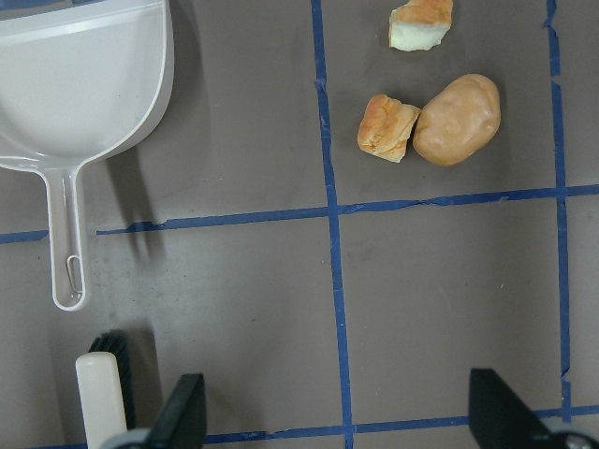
what's the side-to-side gap from the fingers to the white dustpan at [86, 70] left by 232 mm
Should the TCP slide left or right to align with the handle at [65, 217]? left
fingertips to the white dustpan at [86, 70], forward component along the gripper's axis only? around 304 mm
Up or down in the image to point at the white dustpan at [86, 70]? up
find the forward offset of the handle at [65, 217] from the fingertips along the approach axis around 230 mm
